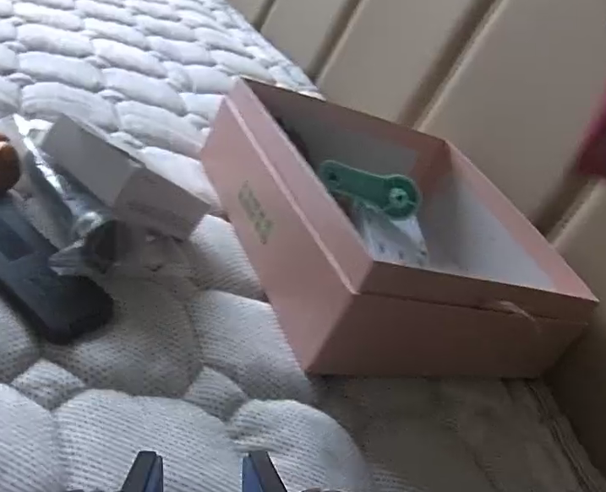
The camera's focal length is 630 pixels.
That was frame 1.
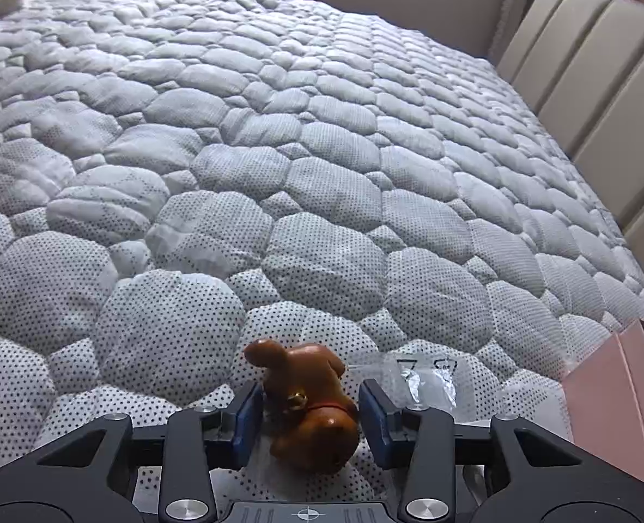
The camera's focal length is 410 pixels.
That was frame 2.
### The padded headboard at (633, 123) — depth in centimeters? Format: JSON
{"value_cm": 43.0}

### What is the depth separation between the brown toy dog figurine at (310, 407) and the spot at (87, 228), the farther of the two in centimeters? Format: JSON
{"value_cm": 6.9}

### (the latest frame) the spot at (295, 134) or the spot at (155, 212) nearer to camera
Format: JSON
{"value": "spot at (155, 212)"}

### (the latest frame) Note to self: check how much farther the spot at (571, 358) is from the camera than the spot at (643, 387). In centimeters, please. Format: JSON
{"value_cm": 8.4}

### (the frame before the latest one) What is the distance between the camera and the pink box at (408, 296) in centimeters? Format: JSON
{"value_cm": 29.3}

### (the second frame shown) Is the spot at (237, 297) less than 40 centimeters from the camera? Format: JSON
{"value": true}

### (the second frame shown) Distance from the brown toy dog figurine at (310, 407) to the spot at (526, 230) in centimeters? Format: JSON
{"value_cm": 29.6}

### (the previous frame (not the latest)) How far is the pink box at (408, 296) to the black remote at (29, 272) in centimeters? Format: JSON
{"value_cm": 17.3}

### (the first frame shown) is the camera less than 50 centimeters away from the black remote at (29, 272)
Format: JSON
{"value": true}

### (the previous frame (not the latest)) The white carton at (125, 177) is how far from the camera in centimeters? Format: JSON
{"value_cm": 28.1}

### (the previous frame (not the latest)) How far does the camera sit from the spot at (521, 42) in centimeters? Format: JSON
{"value_cm": 49.1}

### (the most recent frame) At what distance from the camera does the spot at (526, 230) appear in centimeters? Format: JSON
{"value_cm": 34.3}

